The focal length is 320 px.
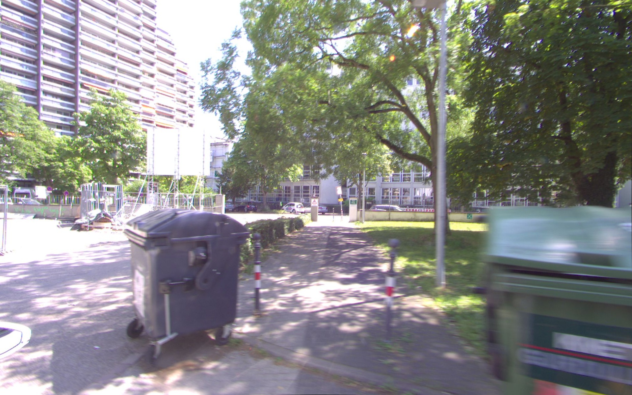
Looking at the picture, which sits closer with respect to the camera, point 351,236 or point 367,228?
point 351,236

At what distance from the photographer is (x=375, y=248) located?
387 inches

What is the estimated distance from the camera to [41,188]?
178ft

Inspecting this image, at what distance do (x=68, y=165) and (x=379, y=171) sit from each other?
145 ft

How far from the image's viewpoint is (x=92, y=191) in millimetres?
18639

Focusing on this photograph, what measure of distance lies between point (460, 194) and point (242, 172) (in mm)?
32588

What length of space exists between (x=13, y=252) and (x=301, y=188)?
45.2 m

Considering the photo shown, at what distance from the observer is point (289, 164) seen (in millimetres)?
13781

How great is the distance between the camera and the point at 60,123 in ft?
212

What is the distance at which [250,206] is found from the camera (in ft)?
146

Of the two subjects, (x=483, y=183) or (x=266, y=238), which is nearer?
(x=266, y=238)

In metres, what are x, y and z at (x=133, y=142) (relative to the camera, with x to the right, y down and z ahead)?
(-16.42, -5.31, 28.97)

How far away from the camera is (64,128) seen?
223 feet

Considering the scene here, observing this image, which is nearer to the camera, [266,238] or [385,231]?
[266,238]

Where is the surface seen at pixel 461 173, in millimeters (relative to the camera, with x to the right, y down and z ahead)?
(7689, -1514, 17088)

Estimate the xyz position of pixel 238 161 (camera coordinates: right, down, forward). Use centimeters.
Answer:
(-1039, -537, 4284)

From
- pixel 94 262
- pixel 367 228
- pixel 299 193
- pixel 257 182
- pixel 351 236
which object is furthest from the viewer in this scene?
pixel 299 193

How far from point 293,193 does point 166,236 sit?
5227cm

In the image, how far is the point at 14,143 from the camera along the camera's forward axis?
98.2 ft

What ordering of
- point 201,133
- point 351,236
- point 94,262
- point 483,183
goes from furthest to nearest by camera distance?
1. point 201,133
2. point 483,183
3. point 351,236
4. point 94,262

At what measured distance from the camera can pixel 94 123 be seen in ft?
96.2

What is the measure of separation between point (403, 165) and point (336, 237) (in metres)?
8.26

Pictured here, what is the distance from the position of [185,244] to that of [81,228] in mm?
17749
